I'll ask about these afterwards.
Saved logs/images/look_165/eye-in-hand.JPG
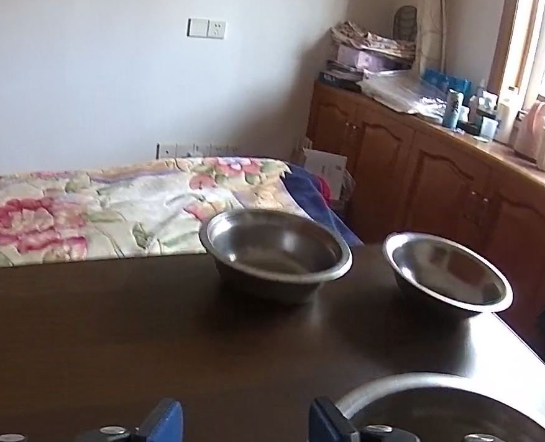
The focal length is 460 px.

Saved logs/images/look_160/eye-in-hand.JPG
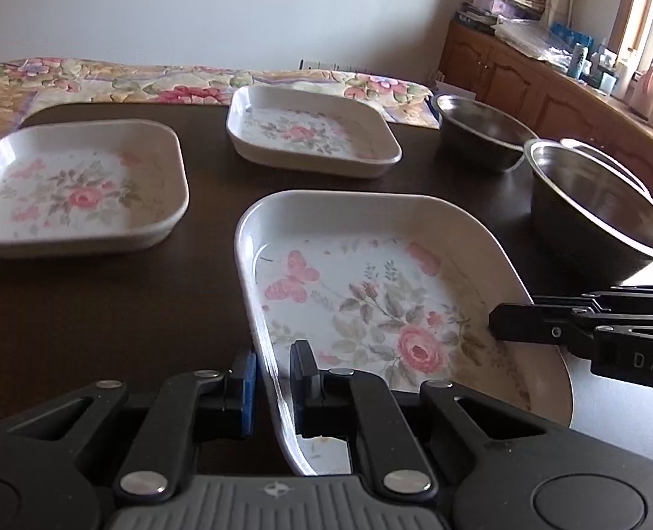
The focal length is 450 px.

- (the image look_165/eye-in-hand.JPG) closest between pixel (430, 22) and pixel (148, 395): pixel (148, 395)
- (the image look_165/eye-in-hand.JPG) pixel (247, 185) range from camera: 1.3 m
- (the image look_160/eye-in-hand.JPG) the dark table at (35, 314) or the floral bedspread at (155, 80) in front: the dark table
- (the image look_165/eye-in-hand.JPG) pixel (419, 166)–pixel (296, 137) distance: 0.8 m
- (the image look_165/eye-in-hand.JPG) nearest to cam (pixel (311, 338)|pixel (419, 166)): pixel (311, 338)
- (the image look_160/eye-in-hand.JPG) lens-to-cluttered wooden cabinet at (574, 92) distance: 1.4 m
